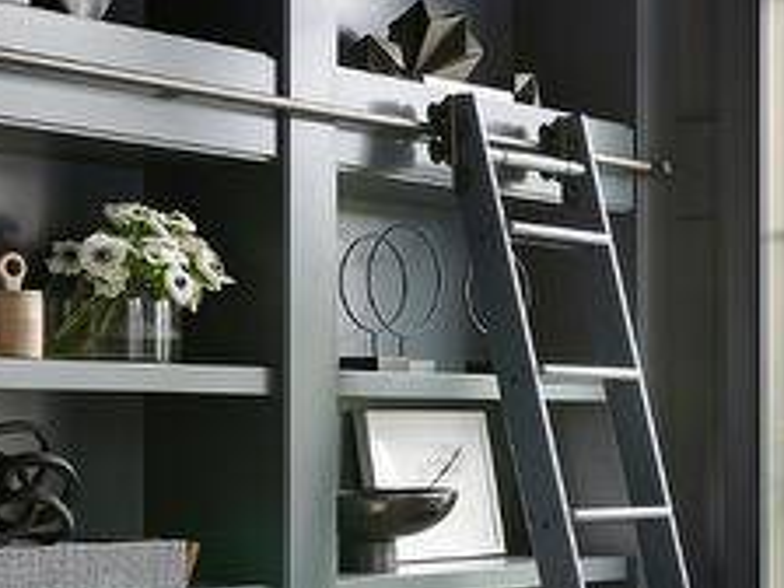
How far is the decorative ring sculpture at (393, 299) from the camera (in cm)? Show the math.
Opposite edges: (400, 221), (400, 361)
Real span: about 30.5 cm
Span in the image = 361 - 221 = 140 px
Focal length: about 2310 px
Depth = focal length * real span / span in the image = 2310 * 30.5 / 140 = 503.2 cm
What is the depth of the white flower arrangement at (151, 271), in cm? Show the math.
Opposite edges: (47, 281), (233, 281)
Real span: about 32.1 cm
Span in the image = 233 - 47 = 186 px
Depth = focal length * real span / span in the image = 2310 * 32.1 / 186 = 398.7 cm
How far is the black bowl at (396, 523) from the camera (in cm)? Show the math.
Opposite edges: (338, 507), (455, 507)
Real span: about 22.9 cm
Span in the image = 455 - 338 = 117 px
Depth = focal length * real span / span in the image = 2310 * 22.9 / 117 = 452.1 cm
